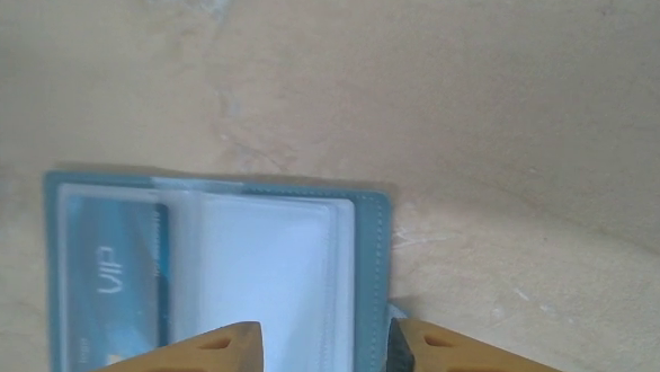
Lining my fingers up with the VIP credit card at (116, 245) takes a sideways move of 9.3 cm to the left.
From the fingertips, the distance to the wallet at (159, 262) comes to 11.7 cm.
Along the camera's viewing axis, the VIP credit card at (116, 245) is 19.4 cm out.
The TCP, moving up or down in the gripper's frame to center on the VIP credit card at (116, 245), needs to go 4.0 cm down.
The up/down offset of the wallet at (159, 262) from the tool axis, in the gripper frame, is 4.2 cm down.
